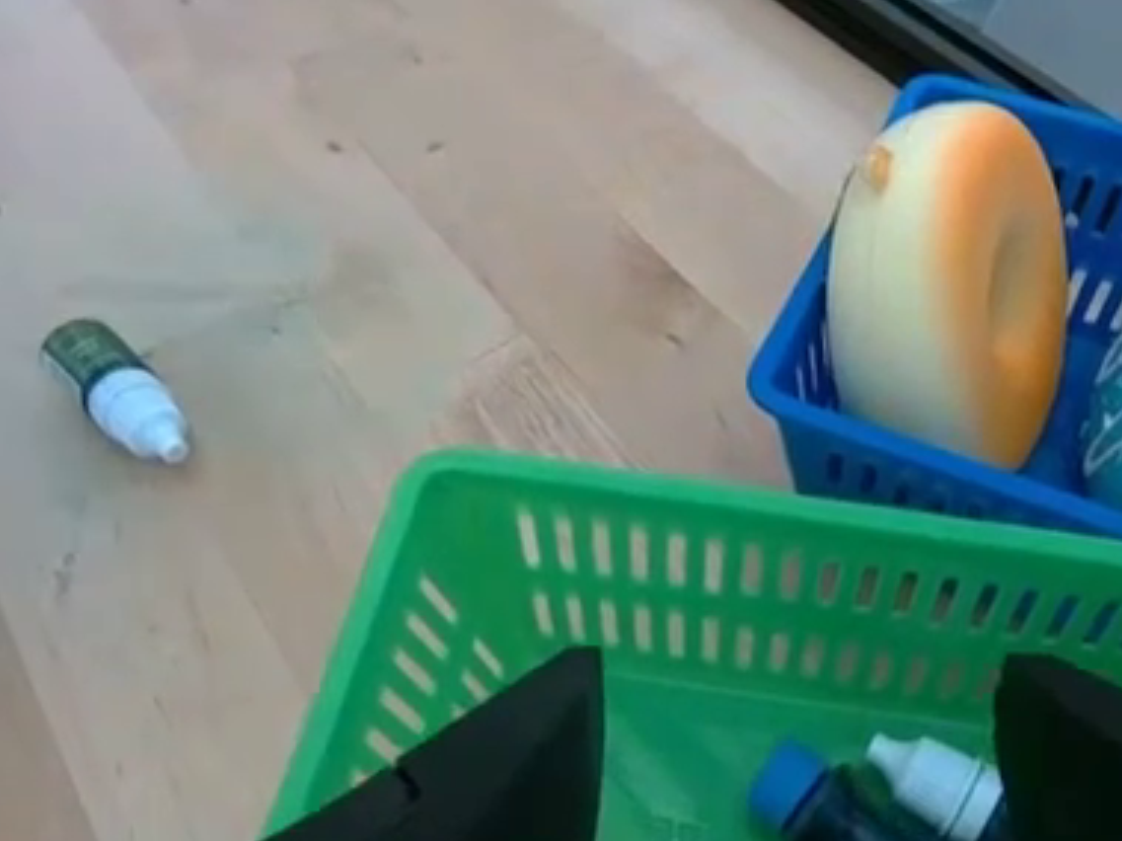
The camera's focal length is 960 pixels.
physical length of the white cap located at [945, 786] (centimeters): 2.4
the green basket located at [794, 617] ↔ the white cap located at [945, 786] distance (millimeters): 41
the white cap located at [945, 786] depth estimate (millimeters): 173
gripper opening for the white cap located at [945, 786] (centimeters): 1.4
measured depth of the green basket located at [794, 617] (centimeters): 18.3
